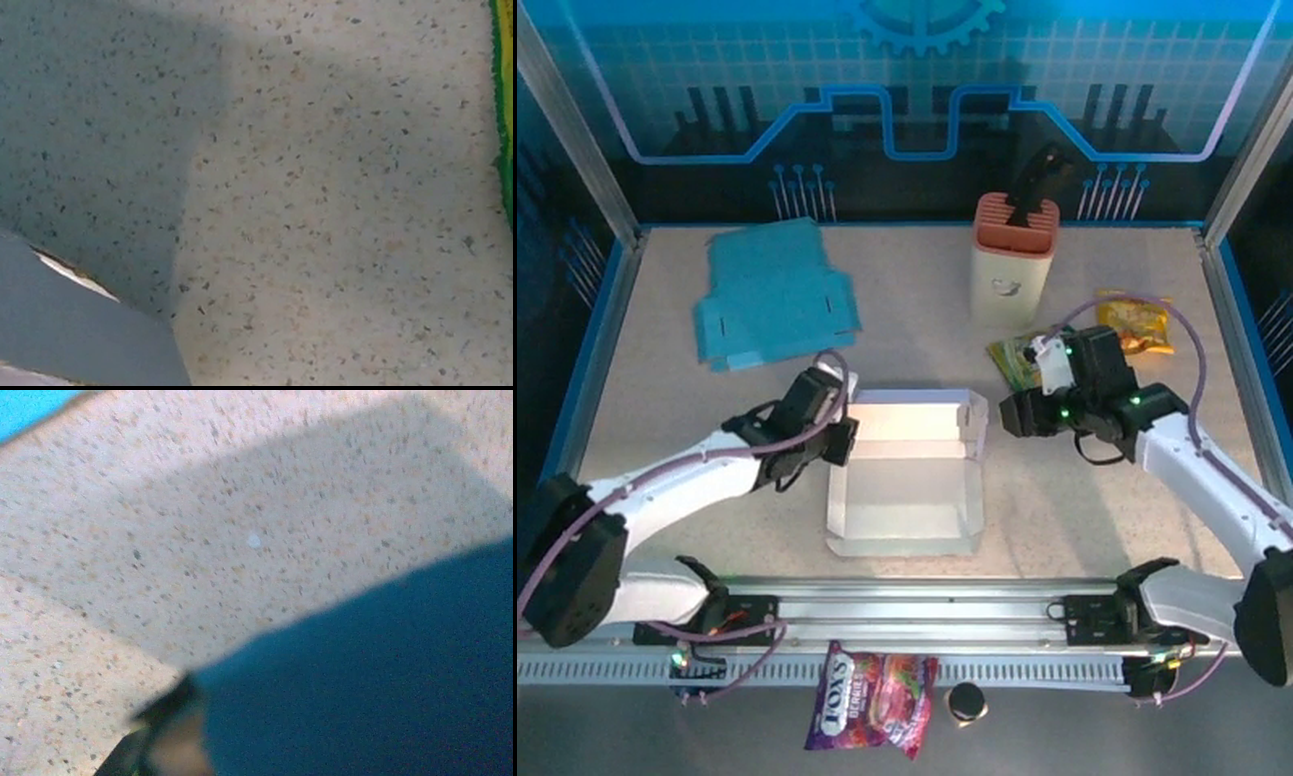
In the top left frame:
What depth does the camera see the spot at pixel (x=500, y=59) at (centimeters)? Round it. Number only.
22

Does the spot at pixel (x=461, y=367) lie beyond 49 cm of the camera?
no

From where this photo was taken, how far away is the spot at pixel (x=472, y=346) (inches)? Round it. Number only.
8

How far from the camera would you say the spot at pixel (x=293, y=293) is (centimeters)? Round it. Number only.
22

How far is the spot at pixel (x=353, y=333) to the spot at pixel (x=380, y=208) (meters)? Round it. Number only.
0.05

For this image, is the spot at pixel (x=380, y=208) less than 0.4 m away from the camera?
yes

